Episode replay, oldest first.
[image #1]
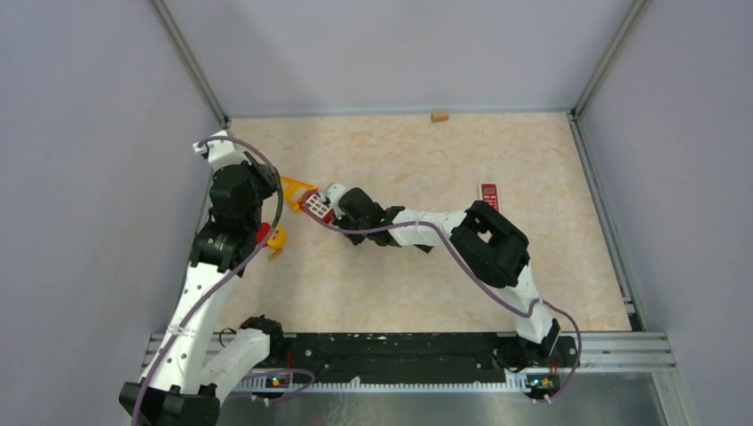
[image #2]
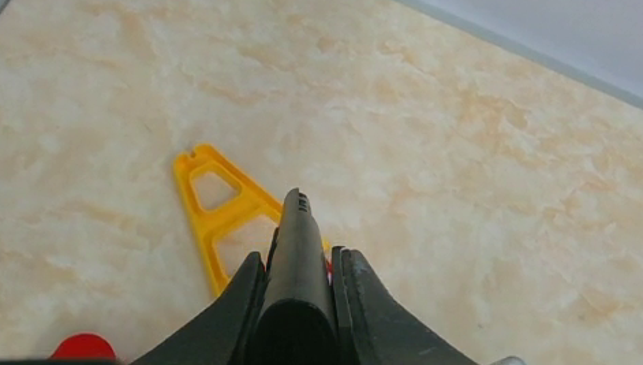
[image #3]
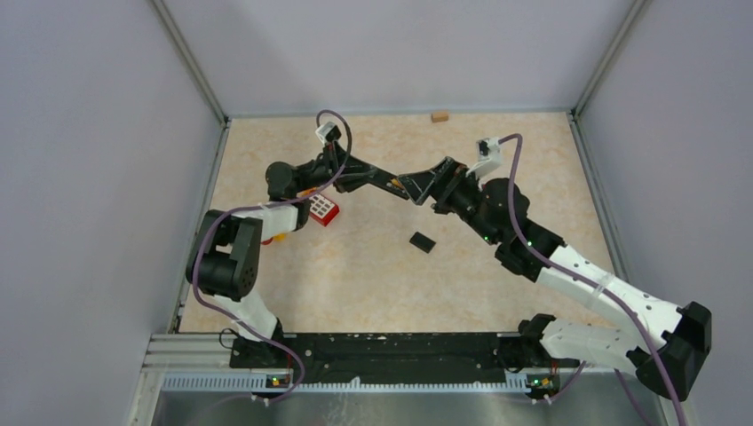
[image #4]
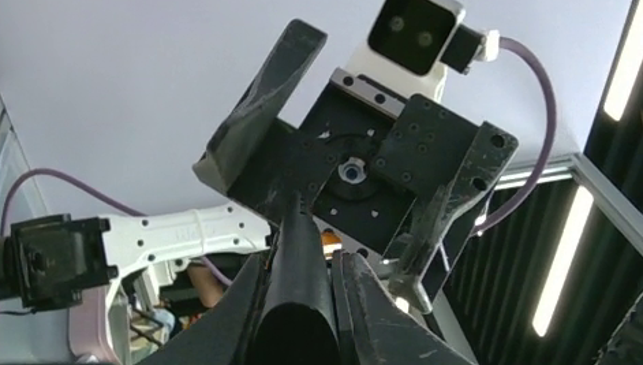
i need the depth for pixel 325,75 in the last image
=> 34.5 in.
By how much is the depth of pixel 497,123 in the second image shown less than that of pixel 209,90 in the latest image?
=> 10.6 in.
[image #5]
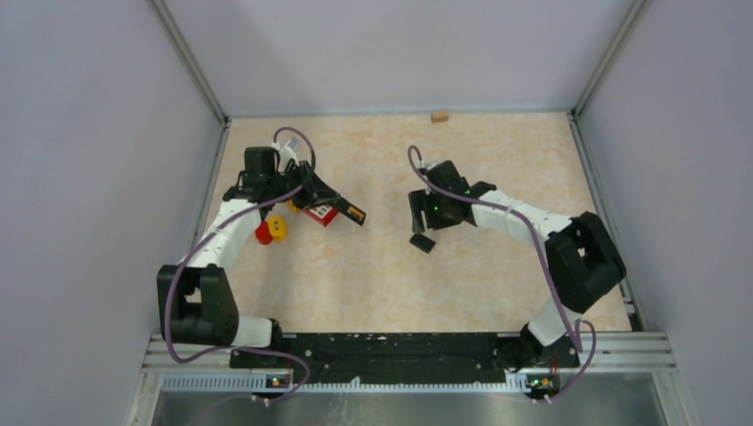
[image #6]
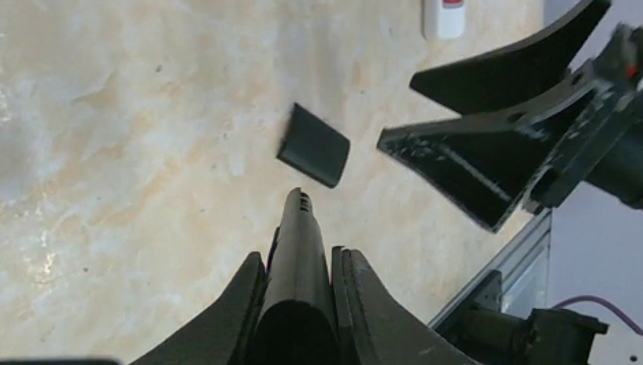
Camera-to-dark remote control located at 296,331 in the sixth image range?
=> 3.5 in.
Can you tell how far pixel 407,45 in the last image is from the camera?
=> 19.7 in.
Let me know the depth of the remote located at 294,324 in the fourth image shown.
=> 3.4 in.
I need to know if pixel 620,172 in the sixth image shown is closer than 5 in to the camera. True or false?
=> False.
